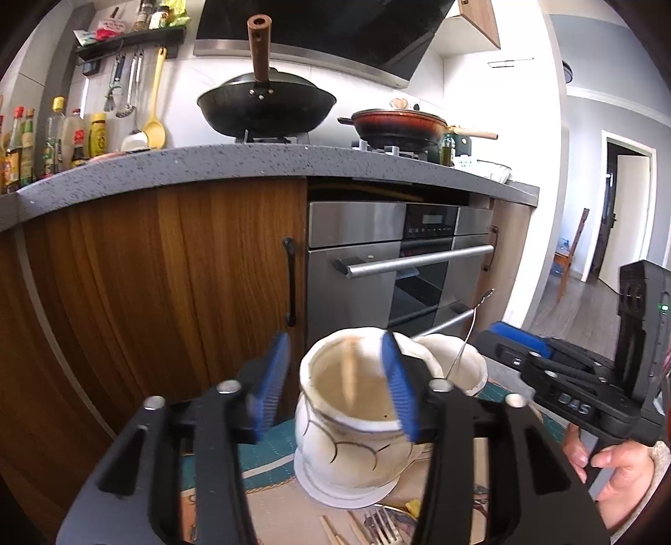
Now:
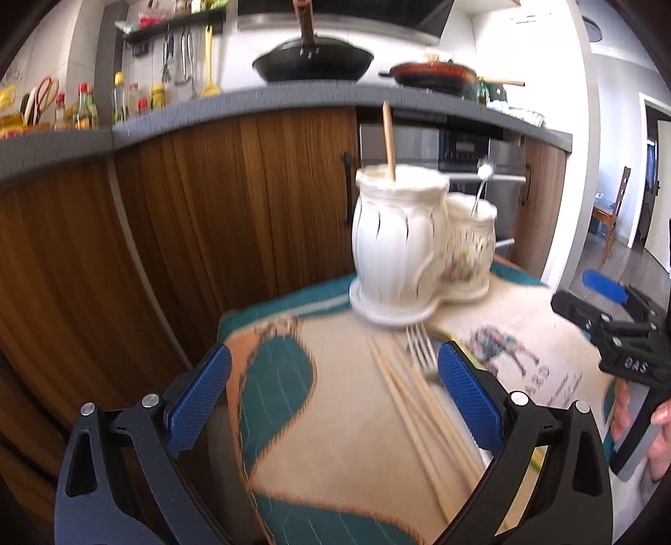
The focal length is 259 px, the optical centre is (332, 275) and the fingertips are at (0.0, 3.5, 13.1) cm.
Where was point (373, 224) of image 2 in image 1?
[327, 452]
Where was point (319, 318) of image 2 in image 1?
[260, 489]
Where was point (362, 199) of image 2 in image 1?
[310, 414]
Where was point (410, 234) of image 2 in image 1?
[378, 464]
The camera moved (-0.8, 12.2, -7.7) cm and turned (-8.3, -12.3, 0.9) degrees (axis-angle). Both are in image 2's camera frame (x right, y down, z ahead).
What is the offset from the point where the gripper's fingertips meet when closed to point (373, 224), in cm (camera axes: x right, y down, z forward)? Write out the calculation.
Match in image 1: (327, 452)
Lens distortion: too large to triangulate
Depth ≈ 20.9 cm
Right of the camera = (x − centre x) × depth / focal length = (373 − 332) × 20.9 / 259 = 3.3 cm
Down from the camera = (y − centre y) × depth / focal length = (224 − 275) × 20.9 / 259 = -4.1 cm
Offset = (right, down, depth) − fingertips = (3.3, -4.1, 20.9) − (0.0, 3.5, 13.1) = (3.3, -7.6, 7.8) cm
Between the fingers? no
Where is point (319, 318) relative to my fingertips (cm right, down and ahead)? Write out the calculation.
Match in image 1: (260, 489)
Lens distortion: too large to triangulate
Depth ≈ 28.2 cm
Right of the camera = (x − centre x) × depth / focal length = (319 − 332) × 28.2 / 259 = -1.4 cm
Down from the camera = (y − centre y) × depth / focal length = (318 − 275) × 28.2 / 259 = 4.7 cm
Offset = (right, down, depth) − fingertips = (-1.4, 4.7, 28.2) − (0.0, 3.5, 13.1) = (-1.4, 1.2, 15.1) cm
Between the fingers? no
